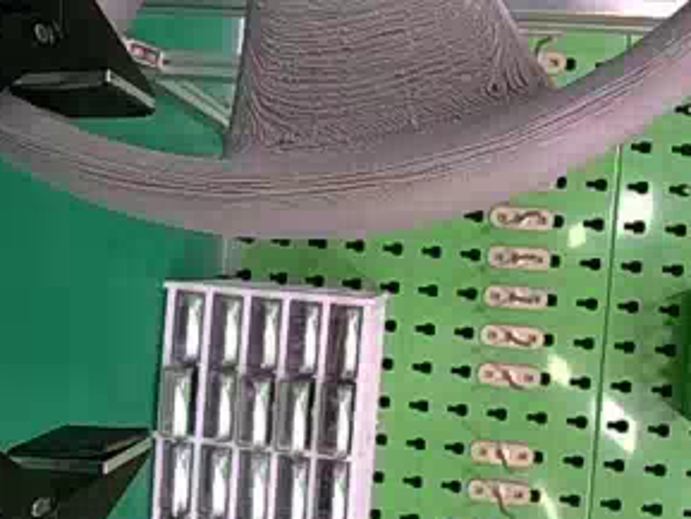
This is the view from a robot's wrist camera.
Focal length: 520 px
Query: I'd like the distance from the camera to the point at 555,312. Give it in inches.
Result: 24.6 in
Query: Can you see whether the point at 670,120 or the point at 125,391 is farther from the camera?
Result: the point at 670,120
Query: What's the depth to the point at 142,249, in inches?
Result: 20.7 in
